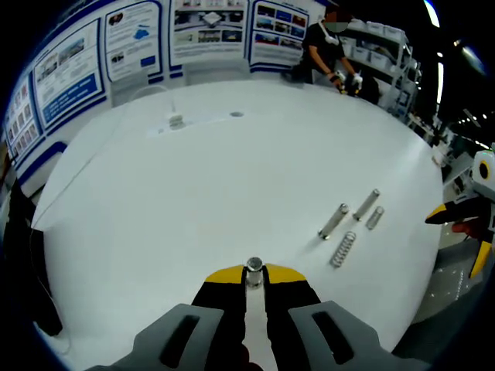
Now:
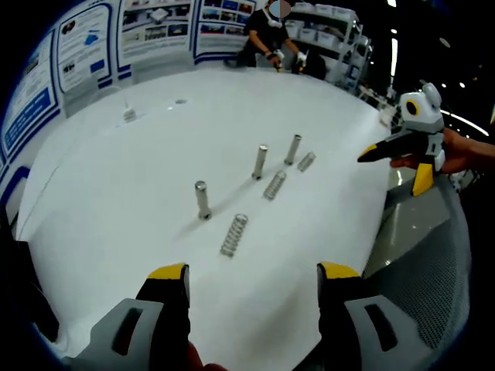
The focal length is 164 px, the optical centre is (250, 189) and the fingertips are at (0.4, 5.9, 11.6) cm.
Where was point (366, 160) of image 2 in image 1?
[433, 222]
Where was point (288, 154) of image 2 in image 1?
[360, 209]
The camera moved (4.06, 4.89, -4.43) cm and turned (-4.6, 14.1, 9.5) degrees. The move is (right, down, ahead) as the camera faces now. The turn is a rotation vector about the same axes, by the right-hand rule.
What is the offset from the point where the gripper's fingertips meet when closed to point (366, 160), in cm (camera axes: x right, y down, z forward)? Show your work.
In image 1: (433, 222)
Lens distortion: too large to triangulate
Depth by eye ≈ 23.8 cm
Right of the camera ≈ 20.9 cm
Down from the camera ≈ -5.2 cm
From the fingertips = (right, down, depth) − fingertips = (20.9, -5.2, 23.8) − (0.4, 5.9, 11.6) = (20.5, -11.1, 12.2) cm
Would the fingertips close on that exact spot? no
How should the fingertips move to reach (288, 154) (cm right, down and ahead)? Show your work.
In image 1: (360, 209)
Lens distortion: noticeable, but triangulation still works here
Corrected for the turn = (360, 209) rotated by (4.6, -14.1, -9.5) degrees = (309, 181)
Disparity in y = 181 − 154 = 27 px
Pixels from centre = 181 − 189 = -8 px
Depth = (focal length × move down − pixels from centre × move ahead) ÷ disparity = (164 × 4.89 − (-8) × (-4.43)) ÷ 27 = (801.96 − 35.44) ÷ 27 = 766.52 ÷ 27 = 28.4 cm
Right of the camera ≈ 7.0 cm
Down from the camera ≈ -6.2 cm
From the fingertips = (right, down, depth) − fingertips = (7.0, -6.2, 28.4) − (0.4, 5.9, 11.6) = (6.6, -12.1, 16.8) cm
Would the fingertips close on that exact spot? no
